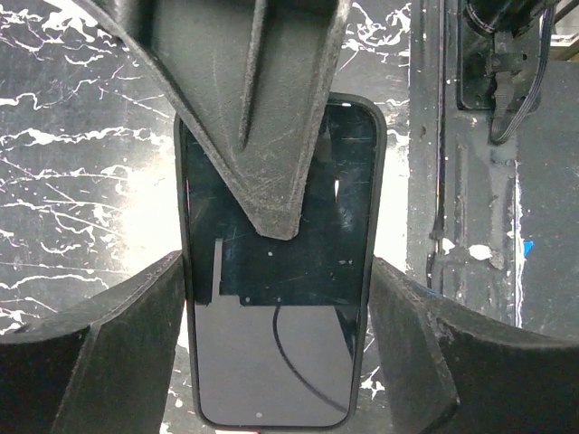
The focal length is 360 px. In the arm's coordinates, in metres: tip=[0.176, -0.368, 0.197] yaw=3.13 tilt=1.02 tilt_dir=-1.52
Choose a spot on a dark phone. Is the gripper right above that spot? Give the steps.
Dark phone: pixel (276, 306)
Going straight down, the gripper lands at: (278, 263)
Offset right in the image ≈ -0.001 m
Offset up in the image ≈ -0.018 m
Image right, in the arm's axes = (cos(yaw), sin(yaw)) = (cos(3.13), sin(3.13)) = (-1.000, 0.012)
Image up, in the arm's axes = (-sin(yaw), cos(yaw)) = (-0.012, -1.000)
Move = offset right * image right + offset up * image up = -0.001 * (-1.000, 0.012) + (-0.018) * (-0.012, -1.000) = (0.001, 0.018) m
New position = tip + move = (0.176, -0.368) + (0.001, 0.018) = (0.177, -0.350) m
Length of the move = sqrt(0.001^2 + 0.018^2) = 0.018 m
Lined up (within 0.02 m)? 0.018 < 0.02, so yes
